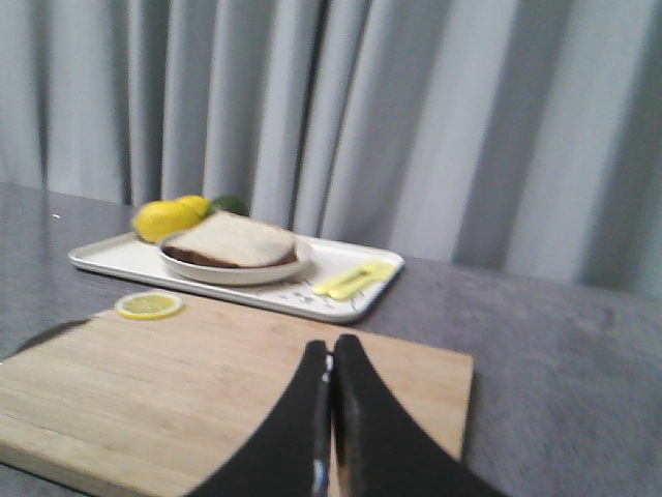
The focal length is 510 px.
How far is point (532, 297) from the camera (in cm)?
65.1
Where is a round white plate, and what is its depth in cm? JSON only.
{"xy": [201, 273], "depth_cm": 57.2}
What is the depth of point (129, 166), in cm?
99.4
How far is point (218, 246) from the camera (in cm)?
60.6
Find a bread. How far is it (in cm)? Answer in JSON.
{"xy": [226, 240], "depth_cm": 61.8}
